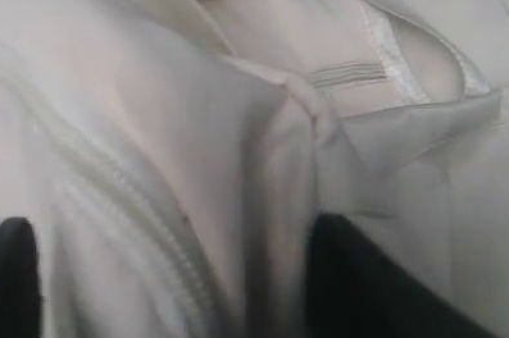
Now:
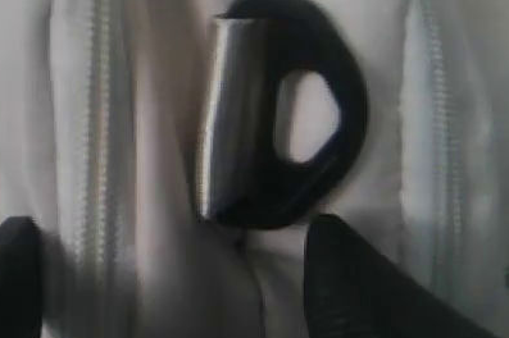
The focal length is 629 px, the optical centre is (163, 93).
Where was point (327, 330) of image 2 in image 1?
on the gripper
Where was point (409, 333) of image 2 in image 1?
on the gripper
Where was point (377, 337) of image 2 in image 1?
on the gripper
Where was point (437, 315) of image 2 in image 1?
on the gripper
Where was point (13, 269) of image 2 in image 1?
on the gripper
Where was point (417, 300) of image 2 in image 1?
on the gripper
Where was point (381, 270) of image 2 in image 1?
on the gripper
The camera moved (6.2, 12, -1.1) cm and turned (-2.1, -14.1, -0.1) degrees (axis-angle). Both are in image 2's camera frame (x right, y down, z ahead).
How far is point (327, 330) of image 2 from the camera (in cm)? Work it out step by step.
Same point in image 1: it moves with the camera, so can't triangulate
Depth ~ 11.0 cm
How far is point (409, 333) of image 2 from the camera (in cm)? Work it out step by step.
Same point in image 1: it moves with the camera, so can't triangulate
Depth ~ 8.1 cm
